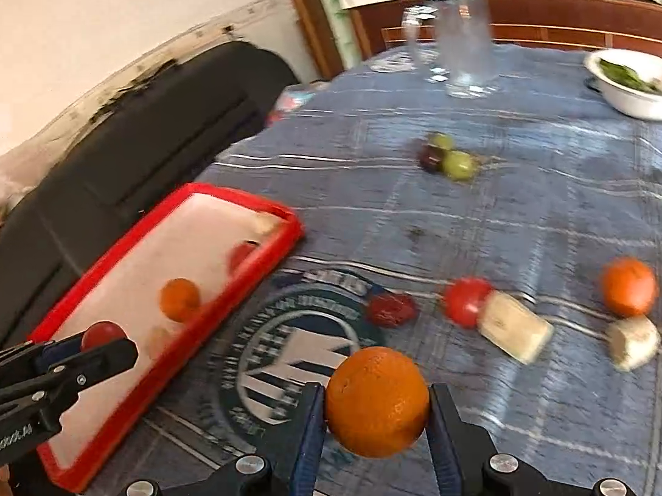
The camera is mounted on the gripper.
1. Hit the tomato near x=465, y=299 from its right side, as seen in the image: would it move toward the picture's middle?
yes
2. In photo terms, if a rope tied to the tomato near x=465, y=299 is pulled rightwards, does the tomato near x=465, y=299 move toward the centre or away from the centre?
away from the centre
